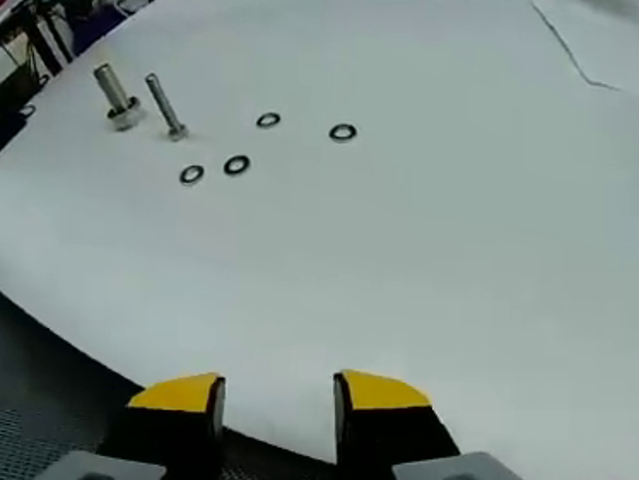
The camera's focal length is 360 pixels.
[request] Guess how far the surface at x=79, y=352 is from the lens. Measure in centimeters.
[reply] 17.4 cm from the camera.
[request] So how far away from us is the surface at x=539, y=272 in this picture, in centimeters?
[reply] 16.5 cm from the camera.
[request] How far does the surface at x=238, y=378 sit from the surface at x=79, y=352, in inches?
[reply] 4.2 in or so.
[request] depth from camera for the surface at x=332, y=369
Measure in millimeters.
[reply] Somewhere near 155 mm.
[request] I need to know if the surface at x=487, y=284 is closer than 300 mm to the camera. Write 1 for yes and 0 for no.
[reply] 1
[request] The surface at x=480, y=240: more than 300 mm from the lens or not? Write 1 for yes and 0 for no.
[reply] 0
